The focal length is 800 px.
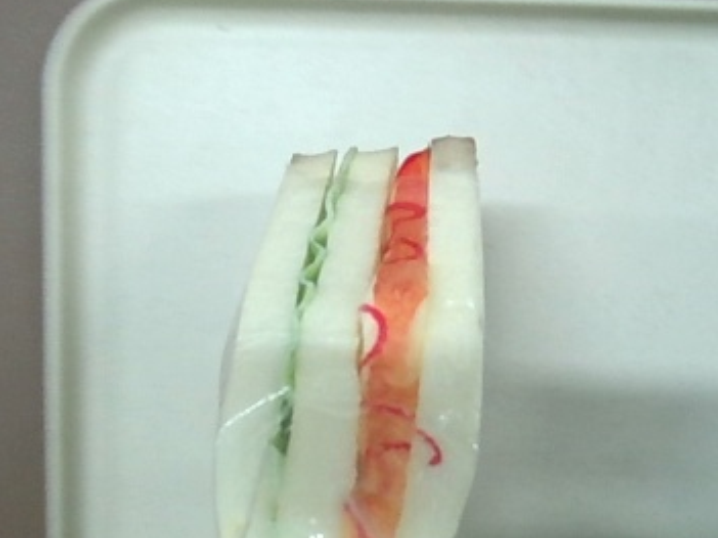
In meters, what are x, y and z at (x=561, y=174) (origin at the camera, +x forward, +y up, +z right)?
(0.255, 0.030, 0.065)

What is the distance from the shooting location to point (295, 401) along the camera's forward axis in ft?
0.49

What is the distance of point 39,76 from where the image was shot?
275 millimetres

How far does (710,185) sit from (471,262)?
0.392 feet

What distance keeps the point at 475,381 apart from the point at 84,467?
17.8cm

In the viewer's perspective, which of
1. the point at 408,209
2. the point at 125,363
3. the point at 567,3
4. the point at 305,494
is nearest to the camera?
the point at 305,494

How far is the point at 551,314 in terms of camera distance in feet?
0.84

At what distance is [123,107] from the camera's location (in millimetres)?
270

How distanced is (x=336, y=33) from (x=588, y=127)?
0.281 ft

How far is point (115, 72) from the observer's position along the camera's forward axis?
27.0 cm

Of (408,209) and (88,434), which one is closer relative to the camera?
(408,209)

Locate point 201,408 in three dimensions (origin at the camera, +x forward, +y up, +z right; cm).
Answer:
(27.1, -4.8, -5.4)

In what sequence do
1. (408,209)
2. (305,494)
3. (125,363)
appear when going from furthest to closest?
(125,363), (408,209), (305,494)

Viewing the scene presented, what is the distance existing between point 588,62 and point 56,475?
22.4 centimetres

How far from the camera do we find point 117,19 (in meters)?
0.27

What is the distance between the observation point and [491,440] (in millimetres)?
259

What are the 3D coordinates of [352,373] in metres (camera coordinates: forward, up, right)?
(0.153, -0.020, -0.001)

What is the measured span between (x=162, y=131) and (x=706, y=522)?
8.77 inches

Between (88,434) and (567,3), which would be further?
(88,434)

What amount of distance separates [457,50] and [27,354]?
0.18 meters

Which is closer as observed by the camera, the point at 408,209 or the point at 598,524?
the point at 408,209

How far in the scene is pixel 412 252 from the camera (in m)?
0.18

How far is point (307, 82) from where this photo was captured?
0.26 m
